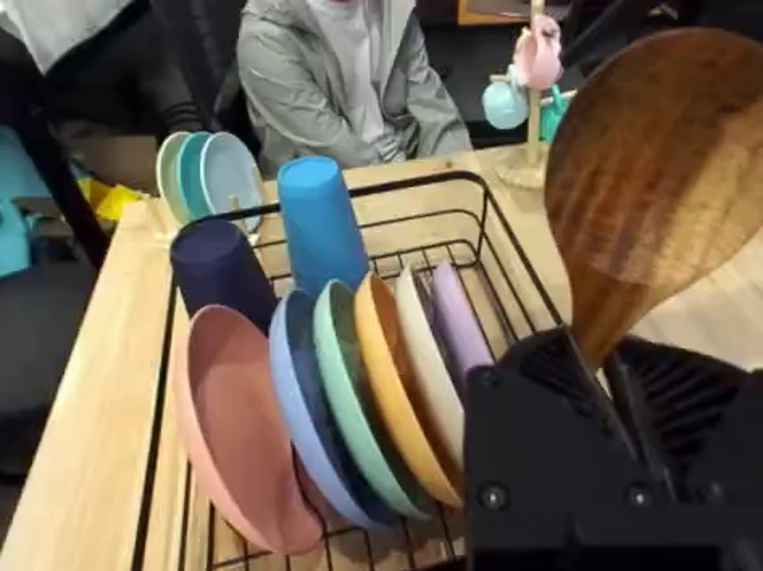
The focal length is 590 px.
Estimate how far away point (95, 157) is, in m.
1.72
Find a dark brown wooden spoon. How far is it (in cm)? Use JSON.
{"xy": [668, 162], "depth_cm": 16.9}
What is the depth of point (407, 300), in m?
0.36
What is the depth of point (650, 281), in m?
0.17
